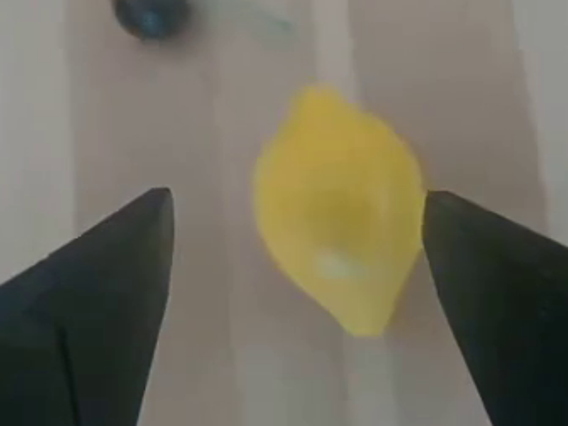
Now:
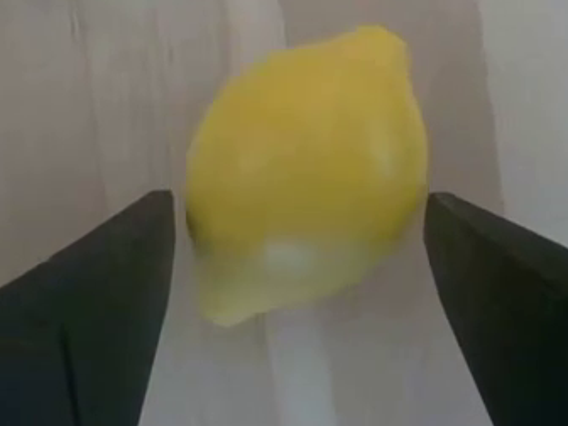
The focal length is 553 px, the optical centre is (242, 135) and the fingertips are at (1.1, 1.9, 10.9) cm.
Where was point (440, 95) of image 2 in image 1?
[488, 133]
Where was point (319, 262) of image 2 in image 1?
[358, 269]
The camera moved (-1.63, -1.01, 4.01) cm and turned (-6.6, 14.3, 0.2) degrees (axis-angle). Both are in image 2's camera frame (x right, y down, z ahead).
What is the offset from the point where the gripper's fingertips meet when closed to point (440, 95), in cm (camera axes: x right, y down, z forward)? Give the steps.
Match in image 1: (488, 133)
Lens distortion: small
With the camera's turn undone = (488, 133) rotated by (6.6, -14.3, -0.2) degrees = (337, 71)
Parallax in x = 337 − 440 = -103 px
Pixels from centre = 337 − 242 = 95 px
Depth = (focal length × move right − pixels from centre × move ahead) ÷ parallax = (553 × (-1.63) − 95 × 4.01) ÷ (-103) = (-901.39 − 380.95) ÷ (-103) = -1282.34 ÷ (-103) = 12.4 cm
Right of the camera = (x − centre x) × depth ÷ focal length = (440 − 242) × 12.4 ÷ 553 = 4.4 cm
Down from the camera = (y − centre y) × depth ÷ focal length = (95 − 135) × 12.4 ÷ 553 = -0.9 cm
From the fingertips = (right, down, depth) − fingertips = (4.4, -0.9, 12.4) − (1.1, 1.9, 10.9) = (3.3, -2.8, 1.5) cm
If I closed now, would that point be between the fingertips? no
